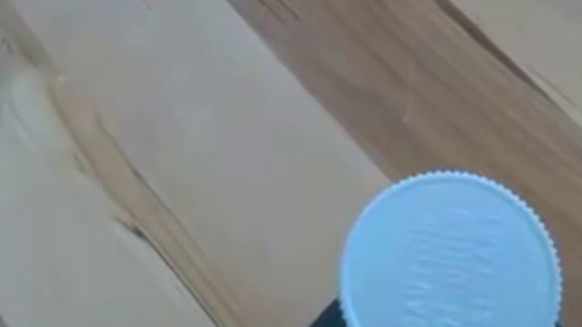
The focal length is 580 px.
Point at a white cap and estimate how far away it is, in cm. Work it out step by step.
Position in the image: (451, 266)
Edges: (342, 282), (561, 282)
Apparent size = 561 − 342 = 219 px
Physical size ≈ 2.5 cm
Depth = focal length × physical size / apparent size = 580 × 2.5 / 219 = 6.6 cm
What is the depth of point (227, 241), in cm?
13.4
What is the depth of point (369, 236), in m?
0.068
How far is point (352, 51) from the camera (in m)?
0.146
